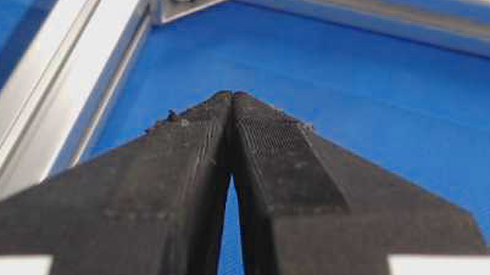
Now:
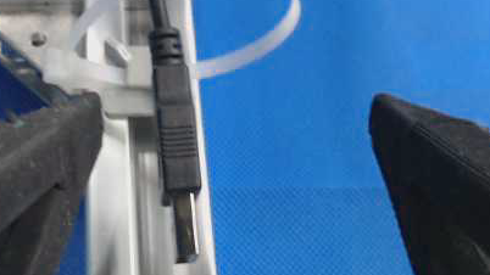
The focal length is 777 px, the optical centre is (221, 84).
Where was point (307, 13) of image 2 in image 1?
out of view
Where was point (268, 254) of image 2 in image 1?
out of view
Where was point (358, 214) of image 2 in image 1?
out of view
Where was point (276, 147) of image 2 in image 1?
out of view
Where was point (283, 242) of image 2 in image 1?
out of view
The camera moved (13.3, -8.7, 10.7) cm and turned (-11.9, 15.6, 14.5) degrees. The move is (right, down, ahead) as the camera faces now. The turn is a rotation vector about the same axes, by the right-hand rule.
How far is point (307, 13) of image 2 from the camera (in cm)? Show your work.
In image 1: out of view, so can't triangulate
Depth ~ 25.6 cm
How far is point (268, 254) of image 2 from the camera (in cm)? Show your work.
In image 1: out of view, so can't triangulate
Depth ~ 21.2 cm
